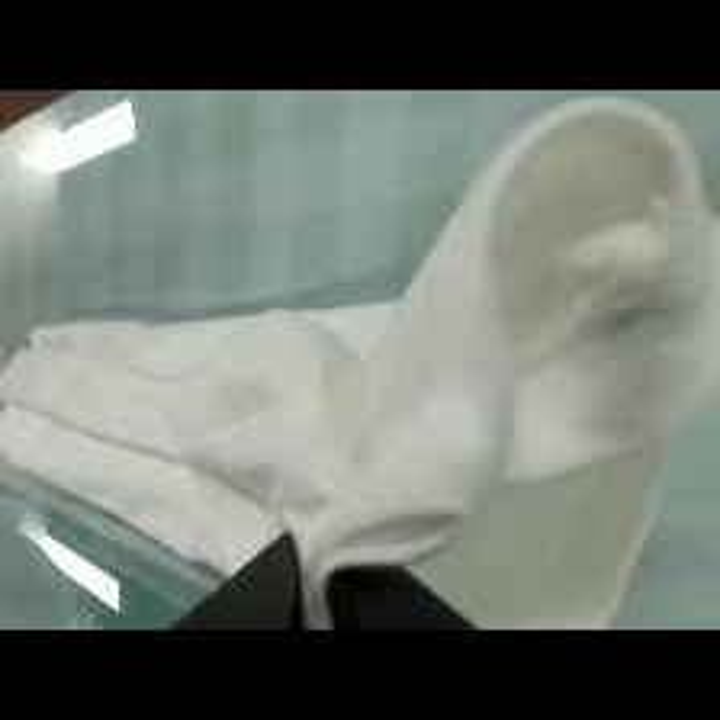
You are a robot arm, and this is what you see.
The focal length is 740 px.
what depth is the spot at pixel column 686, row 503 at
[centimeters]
24 cm.
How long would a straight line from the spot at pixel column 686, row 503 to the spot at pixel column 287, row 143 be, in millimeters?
Just about 258 mm.
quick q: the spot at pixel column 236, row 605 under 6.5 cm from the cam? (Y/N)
N
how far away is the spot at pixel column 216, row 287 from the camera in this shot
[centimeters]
Approximately 44 cm.
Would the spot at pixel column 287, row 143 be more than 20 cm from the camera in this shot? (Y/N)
Y
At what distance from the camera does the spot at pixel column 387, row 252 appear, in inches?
Approximately 13 in.
